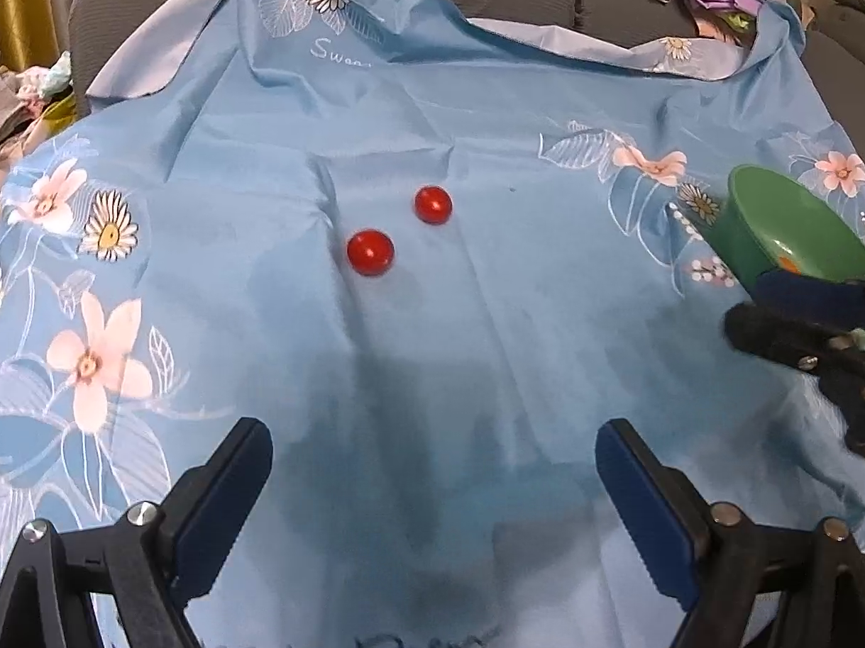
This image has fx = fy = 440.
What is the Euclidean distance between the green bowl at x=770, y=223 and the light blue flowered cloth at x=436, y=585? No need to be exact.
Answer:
440 millimeters or so.
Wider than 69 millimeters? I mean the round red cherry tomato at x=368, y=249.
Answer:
Nope
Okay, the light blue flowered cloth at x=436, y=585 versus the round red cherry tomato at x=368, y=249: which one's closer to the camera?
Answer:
It looks like the light blue flowered cloth is nearer.
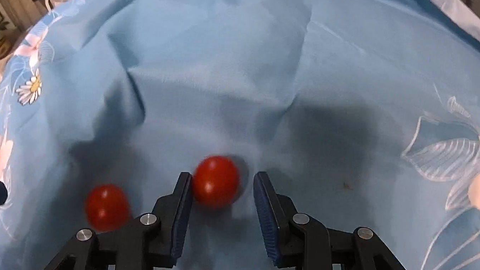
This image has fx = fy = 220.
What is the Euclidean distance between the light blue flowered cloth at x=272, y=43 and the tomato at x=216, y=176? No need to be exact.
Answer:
96 millimeters or so.
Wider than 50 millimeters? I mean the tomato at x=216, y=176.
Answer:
Nope
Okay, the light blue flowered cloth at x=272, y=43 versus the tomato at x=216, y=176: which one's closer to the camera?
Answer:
It looks like the tomato is nearer.
